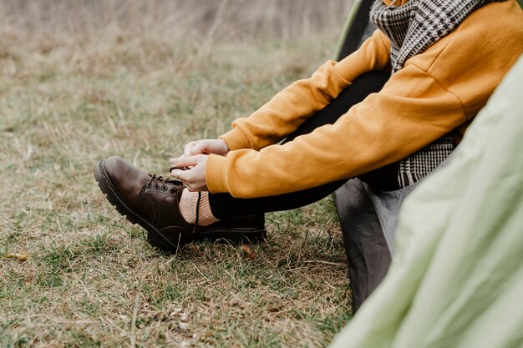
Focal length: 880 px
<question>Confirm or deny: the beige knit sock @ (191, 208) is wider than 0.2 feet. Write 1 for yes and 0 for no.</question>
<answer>1</answer>
